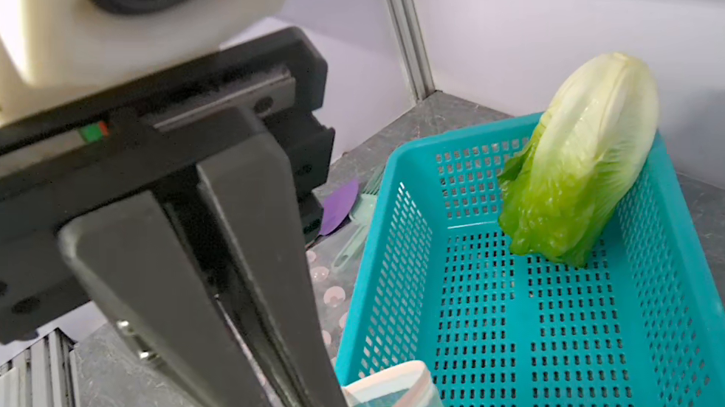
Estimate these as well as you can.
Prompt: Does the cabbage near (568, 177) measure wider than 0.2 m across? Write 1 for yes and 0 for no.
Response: 0

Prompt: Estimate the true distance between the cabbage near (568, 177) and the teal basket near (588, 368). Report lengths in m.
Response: 0.157 m

